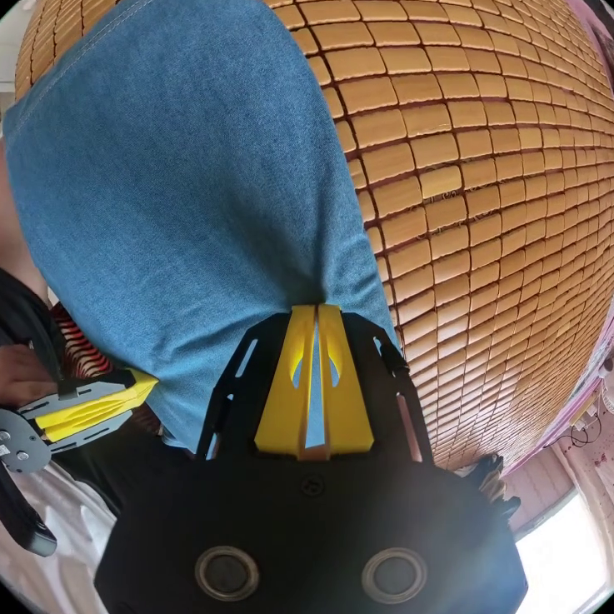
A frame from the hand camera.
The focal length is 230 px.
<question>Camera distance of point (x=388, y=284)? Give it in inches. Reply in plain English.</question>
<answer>Estimated at 6.0 inches.</answer>
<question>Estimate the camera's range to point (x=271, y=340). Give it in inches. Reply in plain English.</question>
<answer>The camera is 3.7 inches from point (x=271, y=340).</answer>
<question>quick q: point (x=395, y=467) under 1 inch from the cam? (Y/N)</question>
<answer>N</answer>
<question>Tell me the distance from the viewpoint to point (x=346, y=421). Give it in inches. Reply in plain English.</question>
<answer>2.5 inches or so.</answer>
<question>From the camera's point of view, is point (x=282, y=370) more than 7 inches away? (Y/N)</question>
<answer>N</answer>
